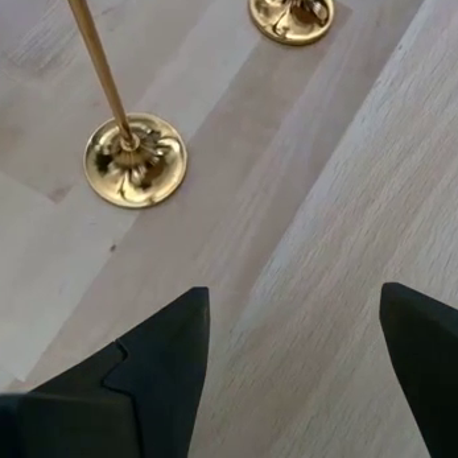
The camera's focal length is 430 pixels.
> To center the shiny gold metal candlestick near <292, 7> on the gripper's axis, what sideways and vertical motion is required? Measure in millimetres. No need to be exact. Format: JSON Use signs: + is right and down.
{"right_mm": 19, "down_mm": -101}
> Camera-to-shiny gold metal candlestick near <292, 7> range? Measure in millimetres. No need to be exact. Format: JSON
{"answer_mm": 324}
